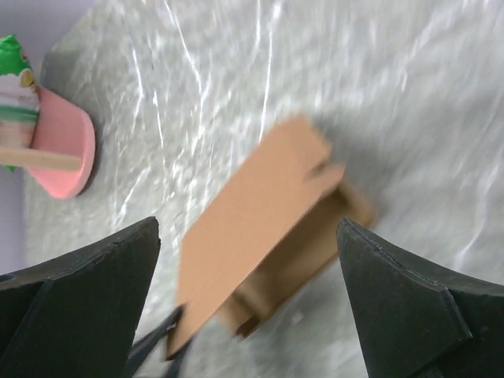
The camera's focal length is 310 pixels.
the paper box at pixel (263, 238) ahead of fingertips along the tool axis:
0.041 metres.
